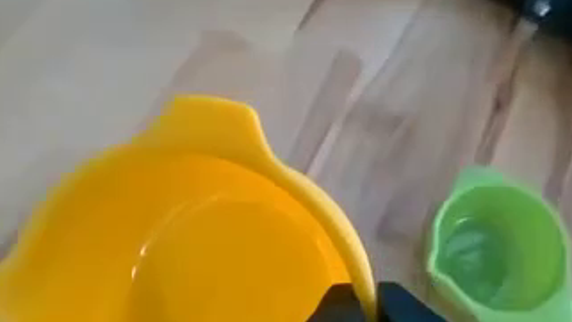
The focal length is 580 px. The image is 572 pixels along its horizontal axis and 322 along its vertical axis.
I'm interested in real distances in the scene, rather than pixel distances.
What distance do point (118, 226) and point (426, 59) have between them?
0.260m

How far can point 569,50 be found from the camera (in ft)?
1.165

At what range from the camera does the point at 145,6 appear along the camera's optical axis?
340 millimetres

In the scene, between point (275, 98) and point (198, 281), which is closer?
point (198, 281)

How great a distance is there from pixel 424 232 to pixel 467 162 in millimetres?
49

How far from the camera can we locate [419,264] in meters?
0.286

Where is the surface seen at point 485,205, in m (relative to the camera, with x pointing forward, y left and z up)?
(0.280, -0.098, -0.022)

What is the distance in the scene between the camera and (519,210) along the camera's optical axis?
0.275 metres

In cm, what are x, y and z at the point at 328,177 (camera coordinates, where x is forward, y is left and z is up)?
(30.4, -2.3, -0.9)

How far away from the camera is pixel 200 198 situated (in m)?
0.126

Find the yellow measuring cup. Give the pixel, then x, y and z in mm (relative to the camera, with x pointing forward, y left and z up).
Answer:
(179, 289), at (129, 24, -29)

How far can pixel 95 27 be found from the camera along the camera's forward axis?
331 mm

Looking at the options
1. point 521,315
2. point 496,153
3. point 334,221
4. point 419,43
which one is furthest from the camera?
point 419,43

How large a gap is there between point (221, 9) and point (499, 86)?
0.550ft

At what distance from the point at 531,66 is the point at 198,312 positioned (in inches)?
11.43

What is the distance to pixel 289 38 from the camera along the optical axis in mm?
340

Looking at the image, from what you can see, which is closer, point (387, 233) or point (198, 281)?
point (198, 281)

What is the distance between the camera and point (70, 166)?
0.961 feet
